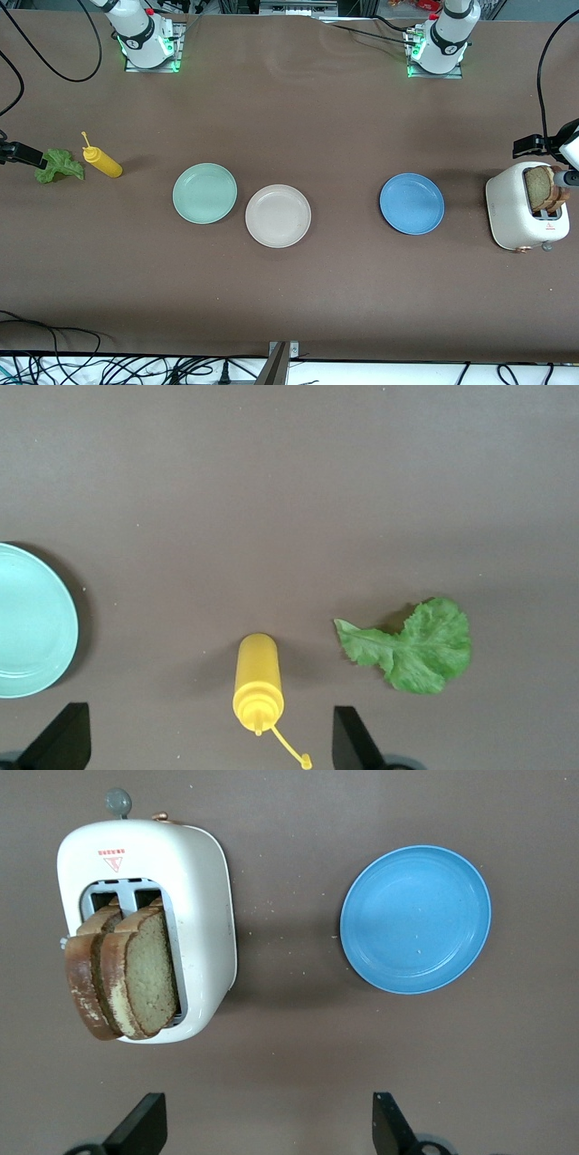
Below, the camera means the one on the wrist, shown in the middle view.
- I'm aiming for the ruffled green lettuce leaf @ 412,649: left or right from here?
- right
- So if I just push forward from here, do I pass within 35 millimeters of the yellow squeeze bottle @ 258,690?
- nope
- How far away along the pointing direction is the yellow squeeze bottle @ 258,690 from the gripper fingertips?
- 203 millimeters
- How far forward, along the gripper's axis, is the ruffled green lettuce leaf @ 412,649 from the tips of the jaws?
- 324 millimeters
